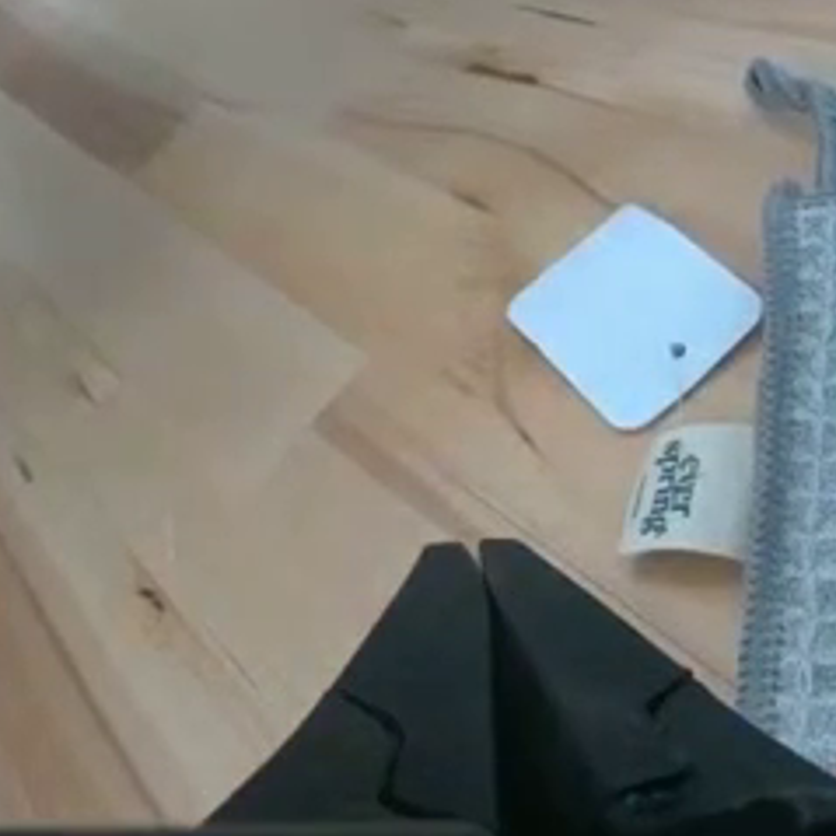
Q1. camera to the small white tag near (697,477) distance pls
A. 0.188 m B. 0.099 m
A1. A.

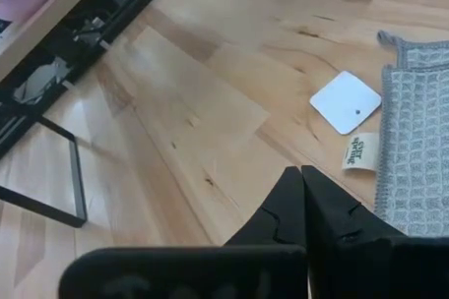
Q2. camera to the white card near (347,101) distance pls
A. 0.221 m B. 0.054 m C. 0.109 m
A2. A.

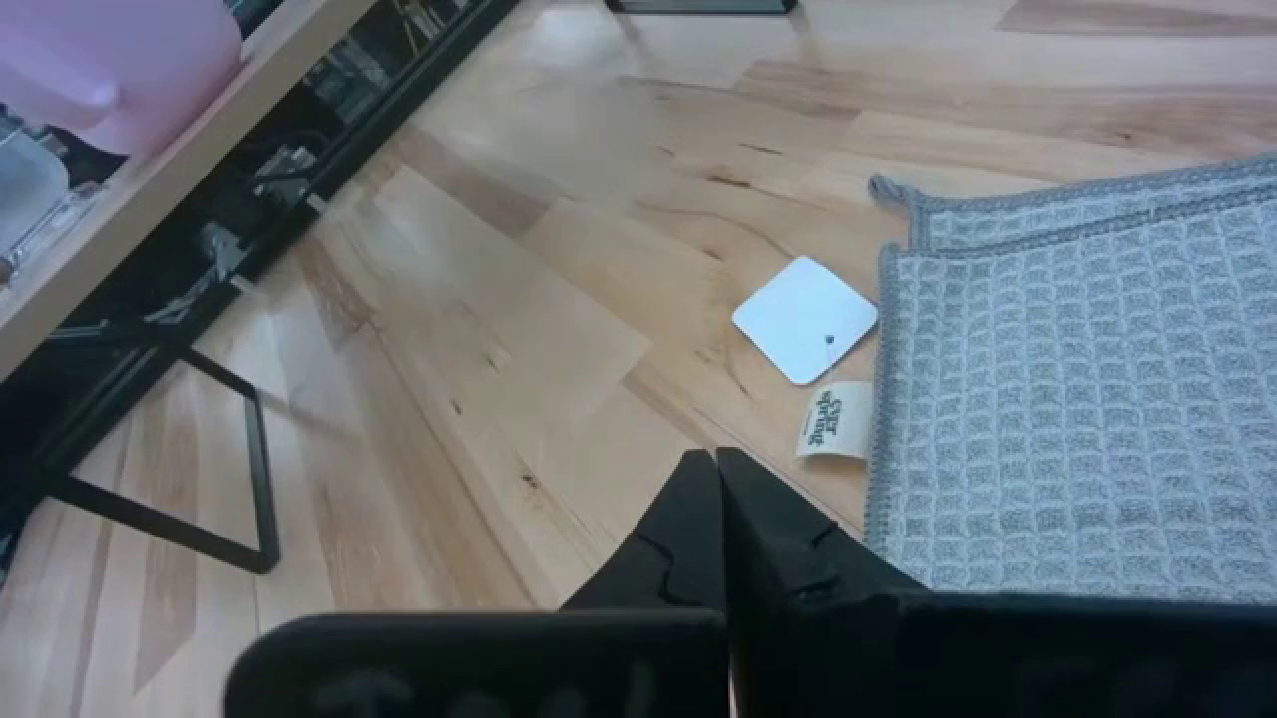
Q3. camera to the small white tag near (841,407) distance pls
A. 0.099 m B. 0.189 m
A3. B.

